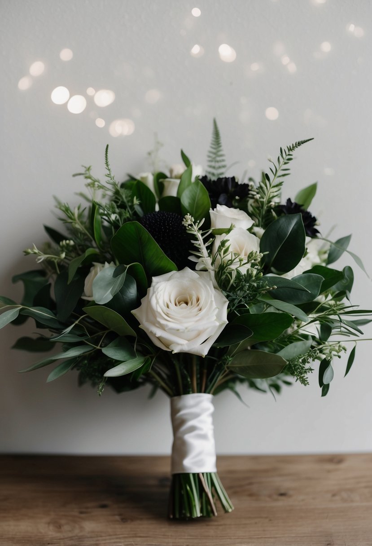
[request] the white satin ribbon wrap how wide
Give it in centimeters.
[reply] 4.9
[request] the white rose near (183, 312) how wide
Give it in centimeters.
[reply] 9.3
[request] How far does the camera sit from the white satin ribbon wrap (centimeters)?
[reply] 67.9
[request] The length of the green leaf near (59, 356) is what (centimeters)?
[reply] 8.6
